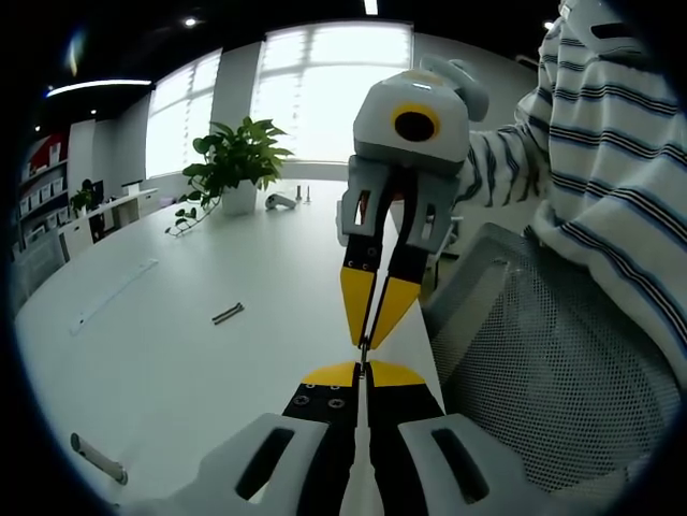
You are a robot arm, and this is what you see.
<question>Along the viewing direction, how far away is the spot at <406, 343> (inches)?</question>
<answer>About 10.4 inches</answer>
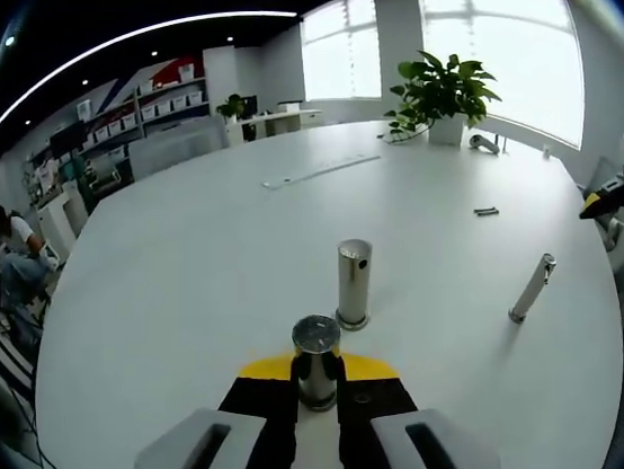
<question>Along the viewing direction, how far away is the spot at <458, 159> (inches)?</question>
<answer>About 21.7 inches</answer>
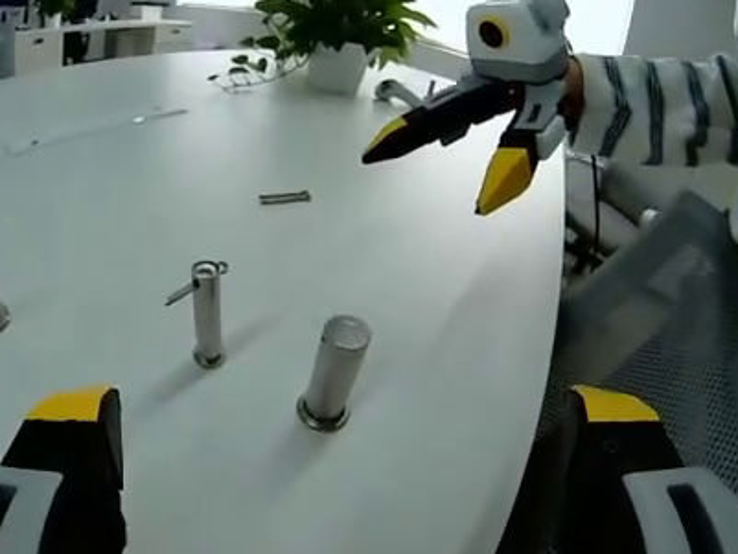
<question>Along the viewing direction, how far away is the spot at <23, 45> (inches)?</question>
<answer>About 55.4 inches</answer>
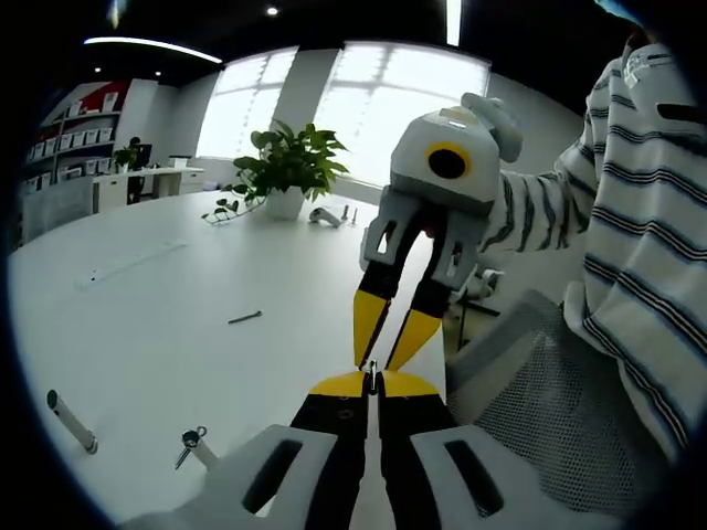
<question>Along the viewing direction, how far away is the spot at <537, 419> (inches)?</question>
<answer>About 5.7 inches</answer>
